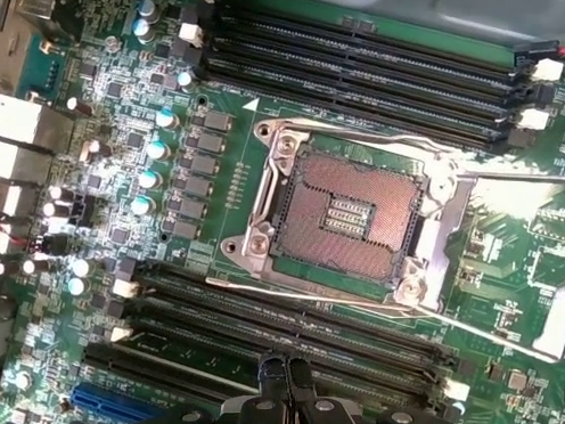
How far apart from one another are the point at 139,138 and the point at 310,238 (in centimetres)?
9.3

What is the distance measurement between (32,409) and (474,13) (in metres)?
0.270

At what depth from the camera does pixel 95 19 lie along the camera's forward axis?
21.6cm

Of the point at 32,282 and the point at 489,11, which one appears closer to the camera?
the point at 489,11

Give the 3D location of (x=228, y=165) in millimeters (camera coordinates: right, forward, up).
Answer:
(-25, 208, 21)

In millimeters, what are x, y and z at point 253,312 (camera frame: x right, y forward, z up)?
(-13, 203, -46)

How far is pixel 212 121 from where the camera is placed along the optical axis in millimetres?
204

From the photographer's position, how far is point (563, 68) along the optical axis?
204mm

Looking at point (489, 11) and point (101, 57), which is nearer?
point (489, 11)

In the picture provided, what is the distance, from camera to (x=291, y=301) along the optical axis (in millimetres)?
203

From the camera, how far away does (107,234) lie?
21.0 cm

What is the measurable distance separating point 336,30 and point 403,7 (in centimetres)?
2.9

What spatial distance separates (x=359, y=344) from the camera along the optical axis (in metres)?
0.201

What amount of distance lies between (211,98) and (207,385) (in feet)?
0.434

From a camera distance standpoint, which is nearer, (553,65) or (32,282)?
(553,65)

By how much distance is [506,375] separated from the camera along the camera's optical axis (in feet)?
0.654

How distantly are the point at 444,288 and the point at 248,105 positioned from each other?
119 mm

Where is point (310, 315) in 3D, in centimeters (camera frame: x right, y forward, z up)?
(1.2, 19.9, -4.6)

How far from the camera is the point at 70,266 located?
210 mm

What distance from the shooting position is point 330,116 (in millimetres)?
208

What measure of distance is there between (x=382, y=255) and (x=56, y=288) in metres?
0.156
